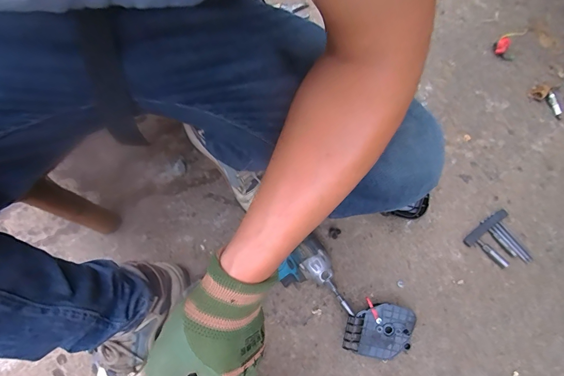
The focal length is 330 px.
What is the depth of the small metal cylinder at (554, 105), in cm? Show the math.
Edges: (547, 93), (561, 118)
True span ≈ 5.2 cm
Span in the image = √((561 − 547)² + (118 − 93)²) = 29 px
Depth = focal length × true span ÷ span in the image = 330 × 5.2 ÷ 29 = 59.2 cm
